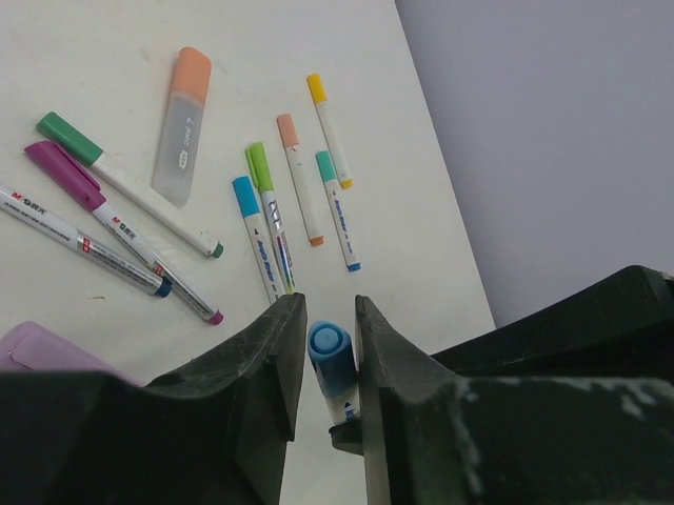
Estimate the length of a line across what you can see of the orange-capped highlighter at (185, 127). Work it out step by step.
True size ~ 2.2 cm
Edges: (165, 123), (199, 130)
Size in pixels = sqrt((199 - 165)**2 + (130 - 123)**2) = 35 px
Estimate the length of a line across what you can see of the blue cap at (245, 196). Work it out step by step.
True size ~ 2.9 cm
Edges: (239, 176), (251, 213)
Size in pixels = sqrt((251 - 239)**2 + (213 - 176)**2) = 39 px
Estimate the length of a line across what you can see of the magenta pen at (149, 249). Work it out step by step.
True size ~ 13.9 cm
Edges: (35, 143), (222, 317)
Size in pixels = sqrt((222 - 35)**2 + (317 - 143)**2) = 255 px
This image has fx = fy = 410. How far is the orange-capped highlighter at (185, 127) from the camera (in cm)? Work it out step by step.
Depth = focal length * true size / size in pixels = 410 * 2.2 / 35 = 25.8 cm
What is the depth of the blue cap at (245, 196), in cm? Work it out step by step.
Depth = focal length * true size / size in pixels = 410 * 2.9 / 39 = 30.5 cm
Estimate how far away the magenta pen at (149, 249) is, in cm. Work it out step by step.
Depth = focal length * true size / size in pixels = 410 * 13.9 / 255 = 22.3 cm
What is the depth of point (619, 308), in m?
0.133
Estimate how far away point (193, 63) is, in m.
0.288
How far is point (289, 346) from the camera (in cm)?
10.9
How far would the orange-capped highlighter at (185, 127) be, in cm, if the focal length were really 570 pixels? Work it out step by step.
Depth = focal length * true size / size in pixels = 570 * 2.2 / 35 = 35.8 cm
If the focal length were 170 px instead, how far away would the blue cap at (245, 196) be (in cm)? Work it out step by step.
Depth = focal length * true size / size in pixels = 170 * 2.9 / 39 = 12.6 cm
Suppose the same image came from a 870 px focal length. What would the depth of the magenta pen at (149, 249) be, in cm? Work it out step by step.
Depth = focal length * true size / size in pixels = 870 * 13.9 / 255 = 47.4 cm
